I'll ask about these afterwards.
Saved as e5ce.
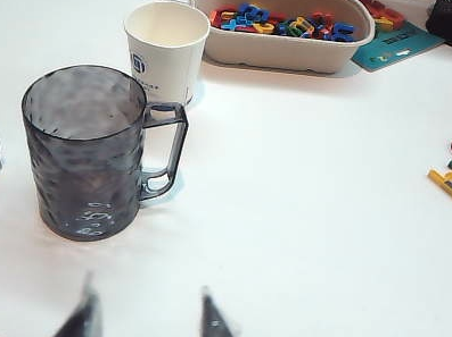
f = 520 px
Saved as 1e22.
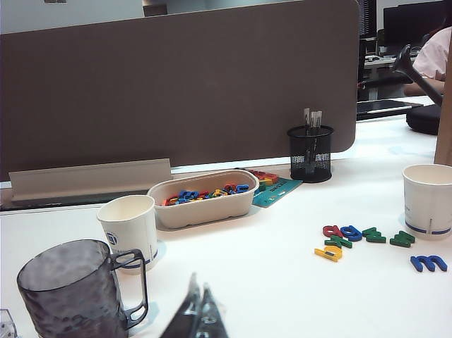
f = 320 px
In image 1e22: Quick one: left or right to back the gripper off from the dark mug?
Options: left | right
right
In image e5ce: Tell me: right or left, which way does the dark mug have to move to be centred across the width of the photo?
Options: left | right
right
